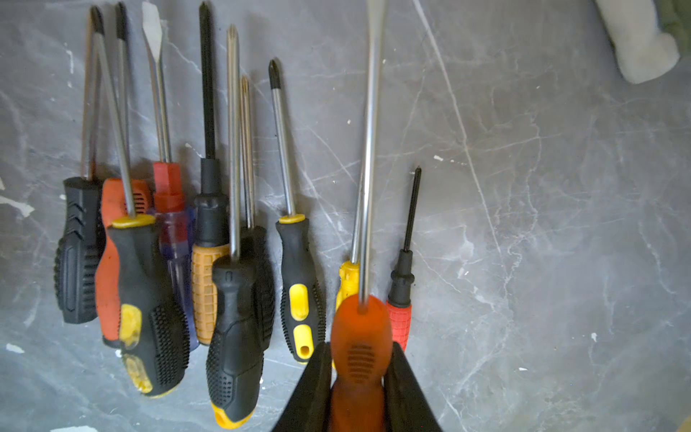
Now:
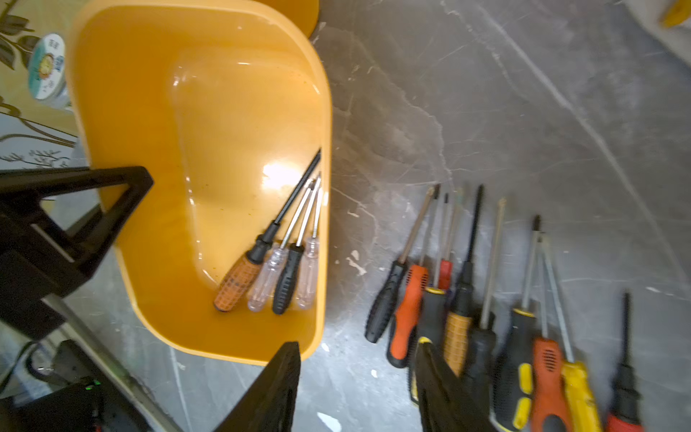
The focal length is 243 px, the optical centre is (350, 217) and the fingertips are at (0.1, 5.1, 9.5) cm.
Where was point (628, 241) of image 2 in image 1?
[417, 96]
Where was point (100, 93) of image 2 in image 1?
out of view
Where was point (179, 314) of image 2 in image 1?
out of view
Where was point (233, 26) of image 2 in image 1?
out of view
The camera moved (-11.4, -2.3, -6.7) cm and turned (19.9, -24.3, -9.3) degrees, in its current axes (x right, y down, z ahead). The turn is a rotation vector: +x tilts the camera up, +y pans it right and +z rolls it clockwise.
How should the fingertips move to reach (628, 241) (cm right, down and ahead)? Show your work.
Same point in image 1: (417, 96)
Lens distortion: small
Corrected for the turn = (417, 96) rotated by (-19.9, 24.3, 9.3) degrees = (552, 196)
Disparity in x = 552 - 628 = -76 px
Pixels from centre = 552 - 350 = 202 px
Depth = (focal length * move right - pixels from centre * move ahead) / disparity = (243 * (-11.4) - 202 * (-6.7)) / (-76) = (-2770.2 - (-1353.4)) / (-76) = -1416.8 / (-76) = 18.6 cm
Right of the camera = (x - centre x) * depth / focal length = (628 - 350) * 18.6 / 243 = 21.3 cm
Down from the camera = (y - centre y) * depth / focal length = (241 - 217) * 18.6 / 243 = 1.8 cm
Offset = (right, down, depth) - fingertips = (21.3, 1.8, 18.6) - (0.1, 5.1, 9.5) = (21.2, -3.3, 9.1) cm
Between the fingers? no
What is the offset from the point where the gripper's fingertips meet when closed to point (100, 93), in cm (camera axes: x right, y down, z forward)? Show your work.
Same point in image 1: out of view, so can't triangulate
Depth ~ 16.6 cm
Right of the camera ~ -17.2 cm
Down from the camera ~ -7.9 cm
Offset = (right, down, depth) - fingertips = (-17.2, -7.9, 16.6) - (0.1, 5.1, 9.5) = (-17.3, -13.0, 7.1) cm
Between the fingers? no
